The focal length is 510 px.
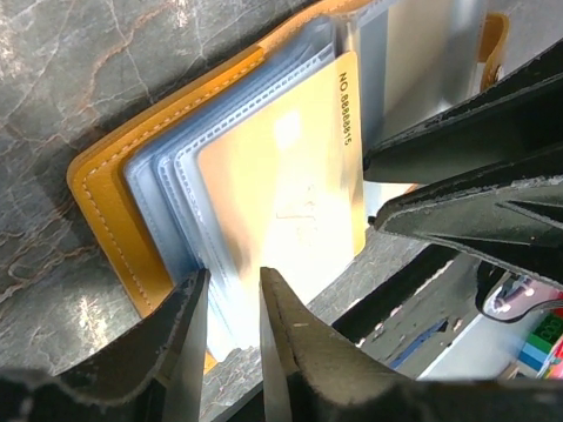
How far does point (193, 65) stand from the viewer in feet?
0.395

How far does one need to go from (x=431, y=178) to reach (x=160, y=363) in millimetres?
132

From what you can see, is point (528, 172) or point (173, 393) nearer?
point (173, 393)

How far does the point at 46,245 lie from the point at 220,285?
0.171 ft

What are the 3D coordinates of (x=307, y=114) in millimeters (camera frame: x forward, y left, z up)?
(139, -7, 26)

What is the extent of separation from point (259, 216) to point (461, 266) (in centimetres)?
24.5

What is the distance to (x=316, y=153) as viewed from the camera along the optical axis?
150mm

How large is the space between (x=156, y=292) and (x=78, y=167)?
4.6cm

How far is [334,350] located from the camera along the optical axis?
0.285ft

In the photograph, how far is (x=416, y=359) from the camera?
37.0 centimetres

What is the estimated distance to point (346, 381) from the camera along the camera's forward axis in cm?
7.2

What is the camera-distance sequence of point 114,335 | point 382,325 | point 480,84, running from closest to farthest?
point 114,335, point 480,84, point 382,325

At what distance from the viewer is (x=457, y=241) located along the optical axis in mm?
171

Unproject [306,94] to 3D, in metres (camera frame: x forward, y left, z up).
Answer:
(0.135, -0.006, 0.030)

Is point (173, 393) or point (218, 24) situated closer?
point (173, 393)

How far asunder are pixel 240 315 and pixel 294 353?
8.1 cm

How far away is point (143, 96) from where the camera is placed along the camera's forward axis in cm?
11.4

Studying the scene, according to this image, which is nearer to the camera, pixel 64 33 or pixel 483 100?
pixel 64 33

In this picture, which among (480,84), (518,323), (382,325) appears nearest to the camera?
(480,84)

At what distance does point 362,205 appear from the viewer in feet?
0.603

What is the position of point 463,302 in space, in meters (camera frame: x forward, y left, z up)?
(0.390, -0.134, -0.068)

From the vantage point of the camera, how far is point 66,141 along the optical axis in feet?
0.343

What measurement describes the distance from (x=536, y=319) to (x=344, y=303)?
1.904 feet
